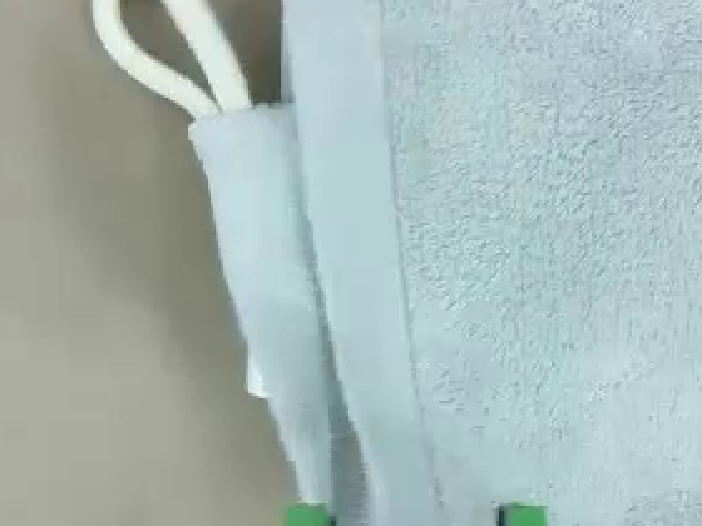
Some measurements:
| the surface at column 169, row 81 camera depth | 166 millimeters. |
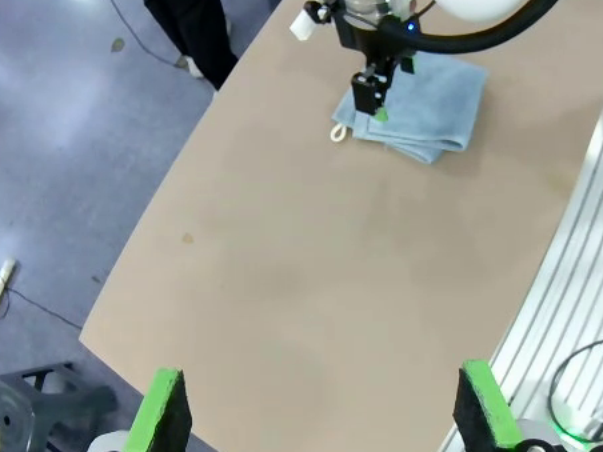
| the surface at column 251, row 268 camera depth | 737 millimeters. |
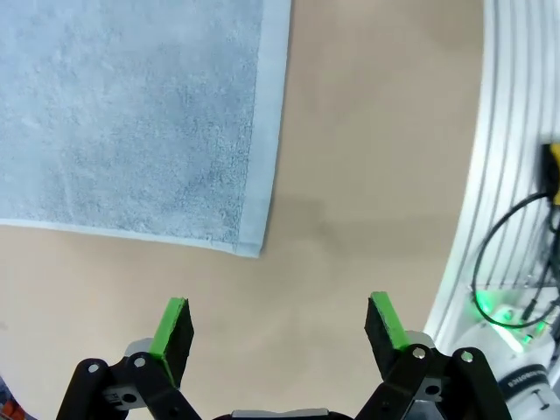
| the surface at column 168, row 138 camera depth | 206 millimeters. |
